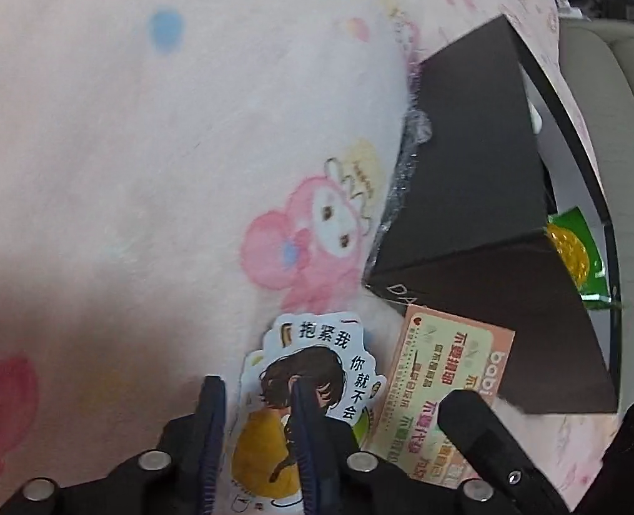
Tell me how far it is between point column 436, row 90 and point column 209, row 474. Give it in millimeters. Close to 286 mm.
How far from the camera would you say point column 209, row 474 is in millimeters? Close to 77 mm.
depth of point column 31, row 344
Give it in millimeters. About 83 mm from the camera.
